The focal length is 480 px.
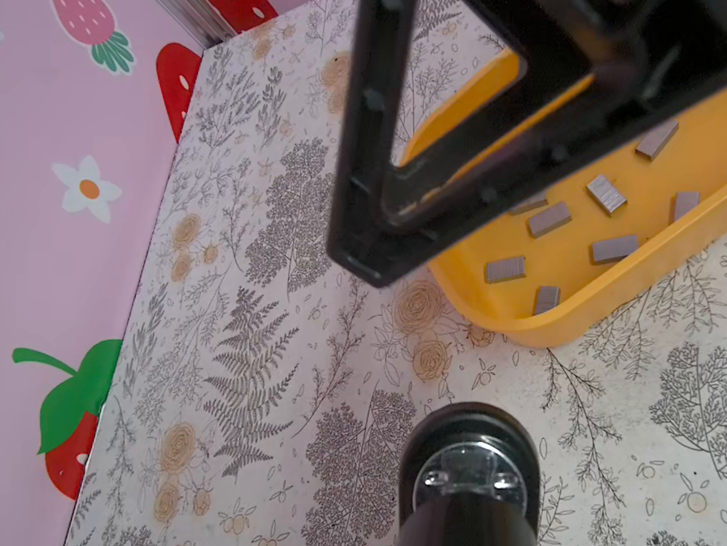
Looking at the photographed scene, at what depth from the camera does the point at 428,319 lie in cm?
33.9

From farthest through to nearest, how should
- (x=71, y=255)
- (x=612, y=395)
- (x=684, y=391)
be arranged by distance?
(x=71, y=255) → (x=612, y=395) → (x=684, y=391)

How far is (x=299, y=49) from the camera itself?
580 mm

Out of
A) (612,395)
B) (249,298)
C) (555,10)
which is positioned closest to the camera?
(555,10)

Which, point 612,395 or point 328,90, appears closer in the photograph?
point 612,395

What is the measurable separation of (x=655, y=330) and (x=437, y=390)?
0.142 m

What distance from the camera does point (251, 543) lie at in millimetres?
349

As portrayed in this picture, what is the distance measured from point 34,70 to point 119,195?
121mm

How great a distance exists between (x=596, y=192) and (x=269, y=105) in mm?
382

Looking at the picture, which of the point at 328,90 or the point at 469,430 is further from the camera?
the point at 328,90

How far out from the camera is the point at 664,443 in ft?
0.722

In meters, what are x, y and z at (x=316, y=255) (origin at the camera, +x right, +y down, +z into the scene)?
(-0.035, -0.011, 0.432)

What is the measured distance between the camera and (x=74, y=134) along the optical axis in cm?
59.0

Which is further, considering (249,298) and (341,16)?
(341,16)

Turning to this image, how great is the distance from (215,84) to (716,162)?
0.561m

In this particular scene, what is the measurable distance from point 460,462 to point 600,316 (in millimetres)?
190

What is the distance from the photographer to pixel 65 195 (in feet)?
1.863

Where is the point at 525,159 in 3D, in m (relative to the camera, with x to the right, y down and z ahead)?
(0.031, -0.020, 0.088)

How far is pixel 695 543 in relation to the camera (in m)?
0.194

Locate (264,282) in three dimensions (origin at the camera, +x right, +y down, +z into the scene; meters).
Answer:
(-0.081, 0.011, 0.455)

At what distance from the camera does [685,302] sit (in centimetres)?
24.2

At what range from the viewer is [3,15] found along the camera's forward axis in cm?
56.3

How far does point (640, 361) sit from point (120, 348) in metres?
0.526
